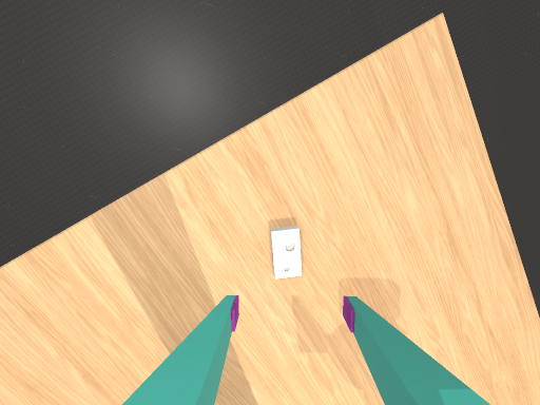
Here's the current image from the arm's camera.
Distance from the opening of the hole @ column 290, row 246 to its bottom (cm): 0.5 centimetres
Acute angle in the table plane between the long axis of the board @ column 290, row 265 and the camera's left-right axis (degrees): 85°
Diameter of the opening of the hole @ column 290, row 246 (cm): 1.2 centimetres
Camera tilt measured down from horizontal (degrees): 77°
